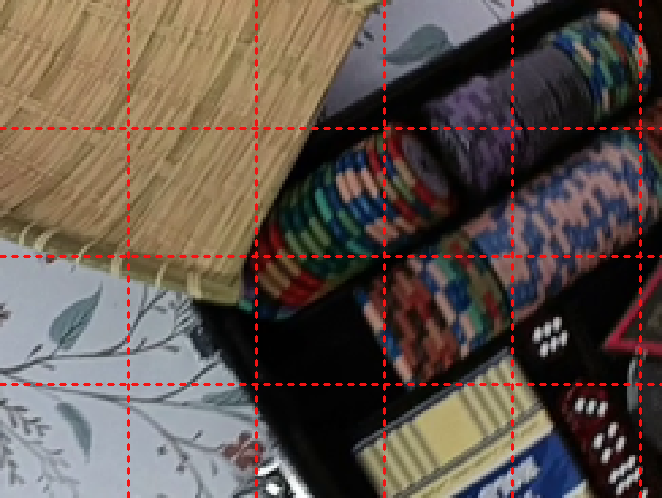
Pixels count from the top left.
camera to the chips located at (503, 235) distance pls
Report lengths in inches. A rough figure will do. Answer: 7 inches.
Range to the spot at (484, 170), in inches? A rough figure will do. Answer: 7 inches.
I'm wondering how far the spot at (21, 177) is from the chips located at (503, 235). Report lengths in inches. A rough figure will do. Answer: 7 inches.
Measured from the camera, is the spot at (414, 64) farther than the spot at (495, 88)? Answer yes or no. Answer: Yes.
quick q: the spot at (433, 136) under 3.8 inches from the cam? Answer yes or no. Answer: No.
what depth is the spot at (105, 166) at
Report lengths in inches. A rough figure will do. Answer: 8 inches.
